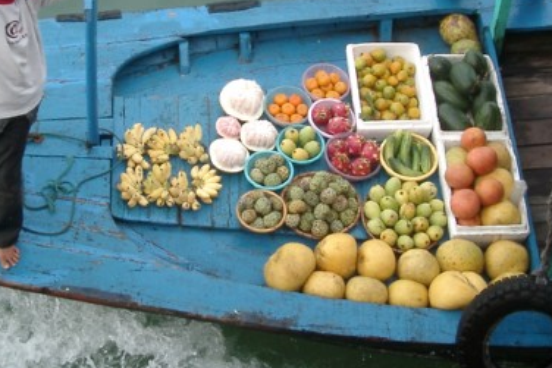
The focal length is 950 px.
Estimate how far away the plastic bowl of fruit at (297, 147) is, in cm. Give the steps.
Edge pixels: (277, 146), (323, 146)
Real size: about 26.7 cm
Size in pixels = 323 - 277 = 46 px
Depth = focal length * real size / size in pixels = 950 * 26.7 / 46 = 551.4 cm
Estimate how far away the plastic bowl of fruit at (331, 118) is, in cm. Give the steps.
Edge pixels: (308, 118), (354, 118)
Real size: about 27.1 cm
Size in pixels = 354 - 308 = 46 px
Depth = focal length * real size / size in pixels = 950 * 27.1 / 46 = 559.7 cm
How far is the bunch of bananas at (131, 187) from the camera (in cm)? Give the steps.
Edge pixels: (132, 167), (132, 207)
Real size: about 22.5 cm
Size in pixels = 207 - 167 = 40 px
Depth = focal length * real size / size in pixels = 950 * 22.5 / 40 = 534.4 cm
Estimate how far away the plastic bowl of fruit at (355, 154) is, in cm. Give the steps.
Edge pixels: (324, 155), (379, 155)
Real size: about 31.3 cm
Size in pixels = 379 - 324 = 55 px
Depth = focal length * real size / size in pixels = 950 * 31.3 / 55 = 540.6 cm
